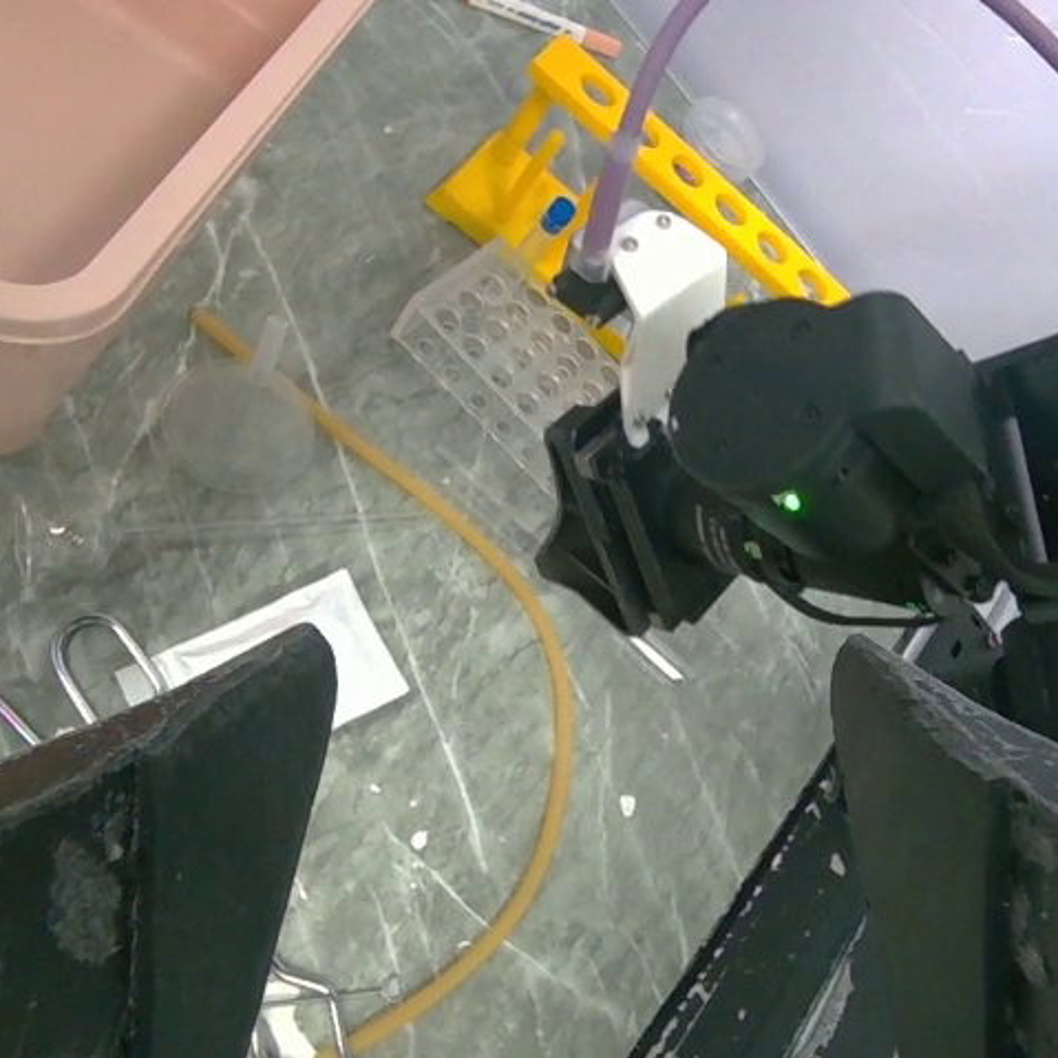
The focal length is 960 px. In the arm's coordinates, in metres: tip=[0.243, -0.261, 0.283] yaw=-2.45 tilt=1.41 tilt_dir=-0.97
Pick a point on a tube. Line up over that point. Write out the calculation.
Tube: at (623, 144)
Where the gripper would land: (216, 876)
Gap right in the picture ≈ 0.052 m
Gap up in the picture ≈ 0.226 m
Picture right, in the arm's axes = (cos(yaw), sin(yaw)) = (cos(-2.45), sin(-2.45)) = (-0.770, -0.638)
Picture up, in the arm's axes = (-sin(yaw), cos(yaw)) = (0.638, -0.770)
Move = gap right × picture right + gap up × picture up = 0.052 × (-0.770, -0.638) + 0.226 × (0.638, -0.770) = (0.104, -0.207) m
Goal = tip + move = (0.243, -0.261) + (0.104, -0.207) = (0.347, -0.468) m
Length of the move = √(0.104² + (-0.207)²) = 0.232 m
Already lined up (within 0.02 m)? 0.232 ≥ 0.02, so no
